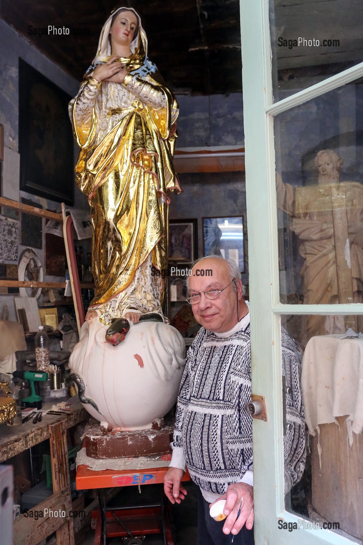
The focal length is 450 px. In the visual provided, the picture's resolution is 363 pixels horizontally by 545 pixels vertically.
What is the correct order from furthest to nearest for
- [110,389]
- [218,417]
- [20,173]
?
1. [20,173]
2. [110,389]
3. [218,417]

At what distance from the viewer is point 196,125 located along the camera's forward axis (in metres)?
5.16

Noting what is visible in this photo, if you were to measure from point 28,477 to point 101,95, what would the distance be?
2416 mm

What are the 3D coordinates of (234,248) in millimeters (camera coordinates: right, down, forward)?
(590, -261, 5000)

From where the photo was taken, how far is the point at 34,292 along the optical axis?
3451 mm

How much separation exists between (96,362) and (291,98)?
1.50 metres

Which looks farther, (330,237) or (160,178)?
(160,178)

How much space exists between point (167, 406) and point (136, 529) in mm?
840

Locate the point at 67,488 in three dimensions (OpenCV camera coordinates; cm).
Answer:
(-63, 119, 249)

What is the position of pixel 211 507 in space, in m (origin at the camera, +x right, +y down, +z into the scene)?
(0.09, 0.69, 1.33)

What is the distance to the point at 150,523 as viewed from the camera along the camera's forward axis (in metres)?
2.62

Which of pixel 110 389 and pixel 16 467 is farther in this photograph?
pixel 16 467

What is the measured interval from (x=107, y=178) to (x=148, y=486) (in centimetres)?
236

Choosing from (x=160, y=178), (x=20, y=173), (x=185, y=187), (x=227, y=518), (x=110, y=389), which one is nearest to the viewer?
(x=227, y=518)

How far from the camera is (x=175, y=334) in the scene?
2338mm

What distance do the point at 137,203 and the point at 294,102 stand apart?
4.81 ft

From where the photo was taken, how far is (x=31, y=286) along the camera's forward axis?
3180 mm

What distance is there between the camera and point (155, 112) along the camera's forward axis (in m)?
2.70

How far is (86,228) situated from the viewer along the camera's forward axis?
12.0ft

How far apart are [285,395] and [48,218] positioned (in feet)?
9.59

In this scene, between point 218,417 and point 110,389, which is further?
point 110,389

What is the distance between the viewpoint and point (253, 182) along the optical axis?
1.22m

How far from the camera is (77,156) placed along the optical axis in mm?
4527
